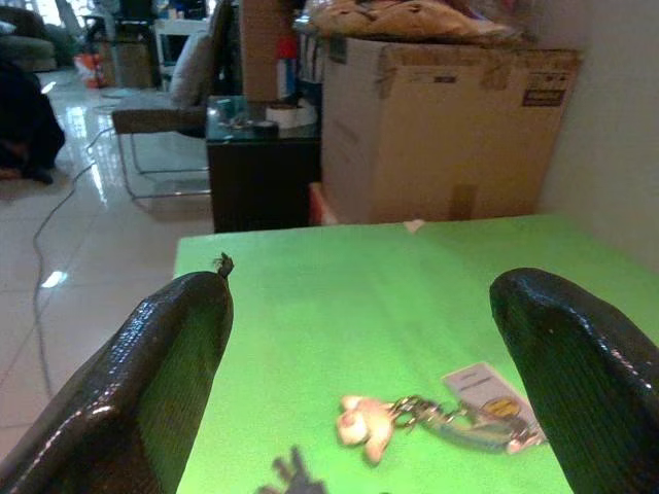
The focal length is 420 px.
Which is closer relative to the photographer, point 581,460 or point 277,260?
point 581,460

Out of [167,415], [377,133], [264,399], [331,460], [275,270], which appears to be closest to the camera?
[167,415]

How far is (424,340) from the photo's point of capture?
41.3 centimetres

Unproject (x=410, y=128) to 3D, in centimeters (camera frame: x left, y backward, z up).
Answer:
(-11.1, -61.1, 18.1)

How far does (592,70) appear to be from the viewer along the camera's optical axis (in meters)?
0.626

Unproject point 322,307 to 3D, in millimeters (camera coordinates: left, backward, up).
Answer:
(13, -453, -61)

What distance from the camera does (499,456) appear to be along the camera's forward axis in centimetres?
30.0

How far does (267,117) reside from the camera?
39.94 inches

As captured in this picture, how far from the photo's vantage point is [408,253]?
57.0cm

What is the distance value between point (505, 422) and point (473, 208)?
17.92 inches

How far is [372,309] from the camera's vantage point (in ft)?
1.490

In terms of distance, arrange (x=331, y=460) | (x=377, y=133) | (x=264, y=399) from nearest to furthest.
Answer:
(x=331, y=460)
(x=264, y=399)
(x=377, y=133)

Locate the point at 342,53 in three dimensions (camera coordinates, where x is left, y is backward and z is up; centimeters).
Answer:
(-1.3, -73.3, 35.2)

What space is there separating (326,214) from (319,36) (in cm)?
34.6

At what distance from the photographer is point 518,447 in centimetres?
30.5

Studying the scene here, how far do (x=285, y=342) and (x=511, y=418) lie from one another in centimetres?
20.5

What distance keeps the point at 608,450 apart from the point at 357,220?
0.677m

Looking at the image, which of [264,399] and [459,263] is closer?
[264,399]

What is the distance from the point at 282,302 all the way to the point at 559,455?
0.394m

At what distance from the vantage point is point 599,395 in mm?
65

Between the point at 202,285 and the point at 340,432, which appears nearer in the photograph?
the point at 202,285

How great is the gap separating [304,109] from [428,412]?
0.849 metres

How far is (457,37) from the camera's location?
0.621 m
